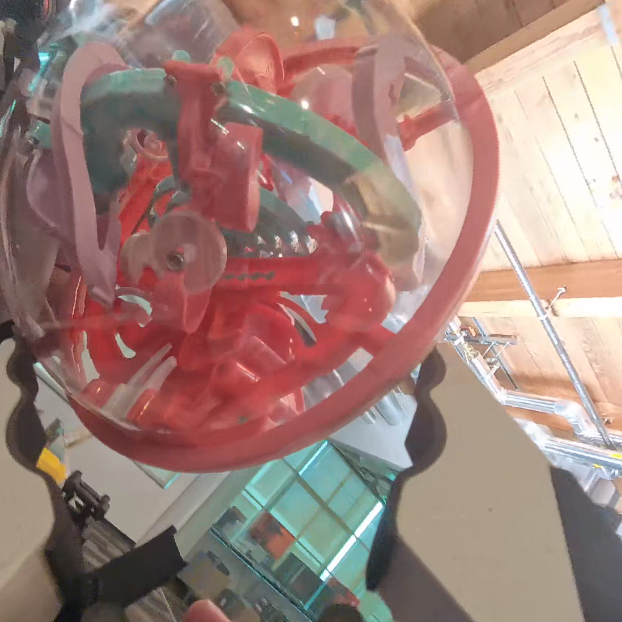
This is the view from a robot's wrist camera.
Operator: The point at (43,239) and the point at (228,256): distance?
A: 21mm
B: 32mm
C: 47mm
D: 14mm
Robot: C: 47mm
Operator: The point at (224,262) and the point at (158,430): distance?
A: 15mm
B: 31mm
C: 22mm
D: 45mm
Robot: D: 45mm
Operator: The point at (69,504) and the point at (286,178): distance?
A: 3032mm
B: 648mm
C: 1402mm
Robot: C: 1402mm
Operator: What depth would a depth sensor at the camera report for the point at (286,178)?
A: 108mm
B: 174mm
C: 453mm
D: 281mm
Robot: A: 108mm
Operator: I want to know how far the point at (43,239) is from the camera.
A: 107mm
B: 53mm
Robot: A: 107mm
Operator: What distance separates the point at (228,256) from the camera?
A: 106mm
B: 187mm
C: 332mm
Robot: A: 106mm
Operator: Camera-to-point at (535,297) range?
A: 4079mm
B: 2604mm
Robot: B: 2604mm
